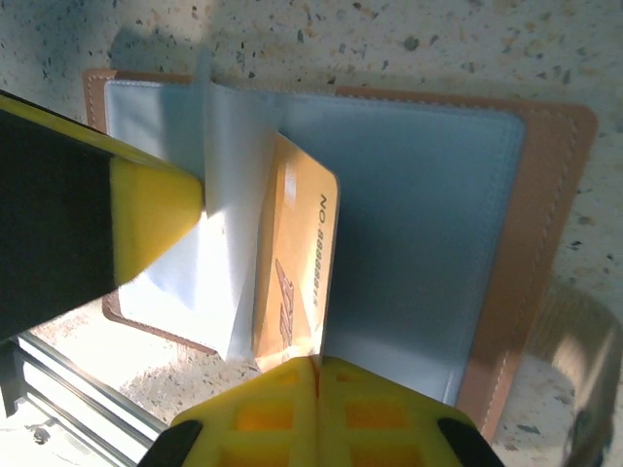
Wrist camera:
Q: how far behind the surface at <436, 392>, depth-wise, is the surface at <23, 31>?
A: 38 mm
Q: which one closer to camera, the surface at <21, 347> or the surface at <54, 269>?
A: the surface at <54, 269>
Q: Could you estimate how far the surface at <262, 162> is from the camera?
A: 113 mm
Q: Estimate how far from the lens the surface at <493, 314> is.
A: 102 mm
Q: depth from camera for the surface at <490, 109>
A: 90 mm
Q: how far is it the surface at <54, 269> to the surface at <493, 314>
A: 111 mm
